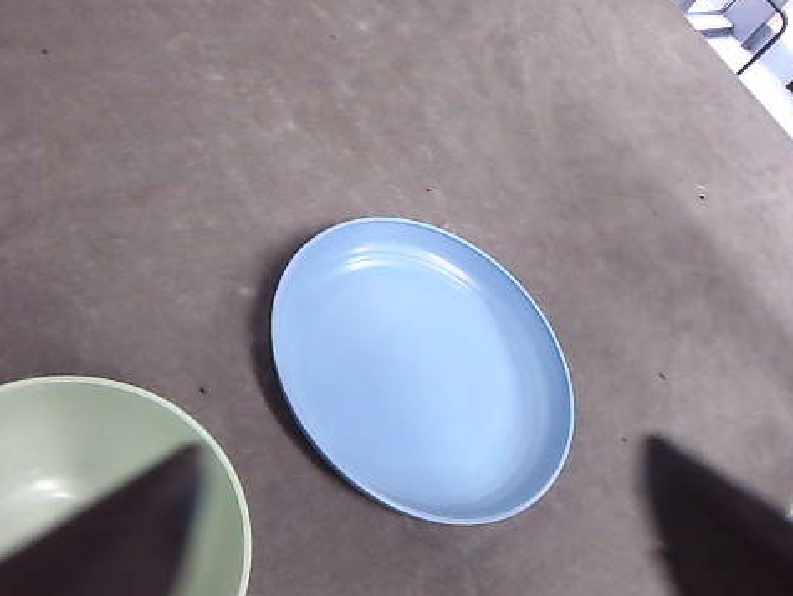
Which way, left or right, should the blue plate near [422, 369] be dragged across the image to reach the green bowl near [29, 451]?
Left.
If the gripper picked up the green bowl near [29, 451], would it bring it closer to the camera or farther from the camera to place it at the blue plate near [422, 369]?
Farther.
